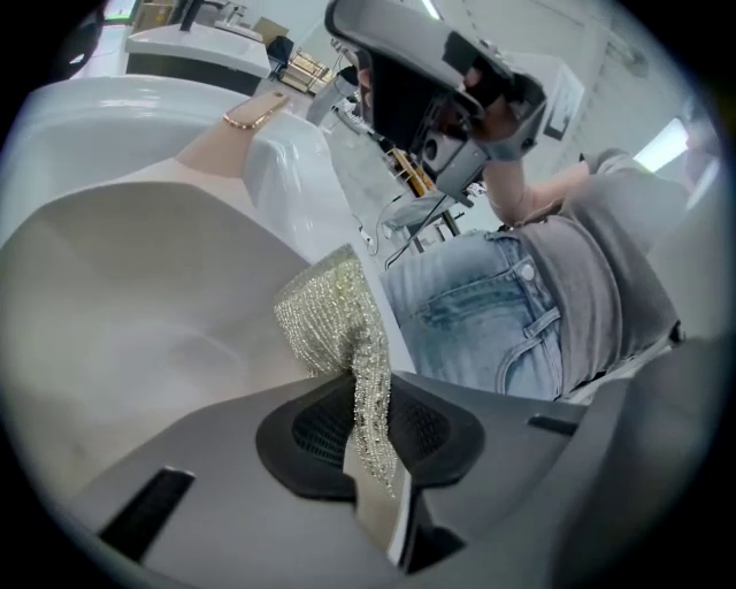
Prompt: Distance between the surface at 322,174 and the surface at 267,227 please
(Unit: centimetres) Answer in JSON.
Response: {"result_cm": 13.2}

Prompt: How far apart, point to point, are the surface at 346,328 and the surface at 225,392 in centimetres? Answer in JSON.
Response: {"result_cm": 12.4}

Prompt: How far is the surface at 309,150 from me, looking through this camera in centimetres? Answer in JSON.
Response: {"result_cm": 18.0}

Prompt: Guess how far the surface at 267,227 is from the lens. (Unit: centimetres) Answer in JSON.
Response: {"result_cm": 9.5}

